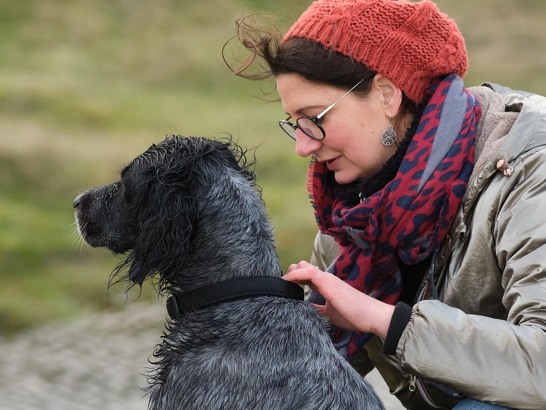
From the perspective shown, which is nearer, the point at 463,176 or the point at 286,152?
the point at 463,176

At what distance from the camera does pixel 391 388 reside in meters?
5.94

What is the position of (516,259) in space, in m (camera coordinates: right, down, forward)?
(0.80, 0.18, 4.34)

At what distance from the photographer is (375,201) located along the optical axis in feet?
16.9

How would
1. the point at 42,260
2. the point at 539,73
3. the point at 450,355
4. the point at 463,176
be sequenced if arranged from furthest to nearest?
the point at 539,73, the point at 42,260, the point at 463,176, the point at 450,355

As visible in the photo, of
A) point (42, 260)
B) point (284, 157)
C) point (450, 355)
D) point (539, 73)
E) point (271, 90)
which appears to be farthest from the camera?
point (539, 73)

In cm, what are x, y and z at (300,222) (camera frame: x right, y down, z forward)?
(36, 23, 1701)

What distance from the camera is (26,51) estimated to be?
23.0 metres

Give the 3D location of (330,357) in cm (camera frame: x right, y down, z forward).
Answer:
(19, 51, 444)

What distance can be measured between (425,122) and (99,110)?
16.4m

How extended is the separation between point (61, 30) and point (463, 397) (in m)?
19.8

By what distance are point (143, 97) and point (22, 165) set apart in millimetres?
3888

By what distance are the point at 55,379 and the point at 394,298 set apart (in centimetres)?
600

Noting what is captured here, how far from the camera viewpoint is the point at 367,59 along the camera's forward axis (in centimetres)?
508

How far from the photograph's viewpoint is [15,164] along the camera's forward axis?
18820 mm

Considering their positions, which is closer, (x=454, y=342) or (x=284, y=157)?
(x=454, y=342)

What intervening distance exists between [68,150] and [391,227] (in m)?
14.7

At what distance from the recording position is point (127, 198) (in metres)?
5.00

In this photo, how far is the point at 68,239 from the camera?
16.5 metres

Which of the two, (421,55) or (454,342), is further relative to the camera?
(421,55)

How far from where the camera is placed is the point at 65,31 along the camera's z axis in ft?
78.4

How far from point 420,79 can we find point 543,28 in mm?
22818

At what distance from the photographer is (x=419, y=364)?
4242 millimetres
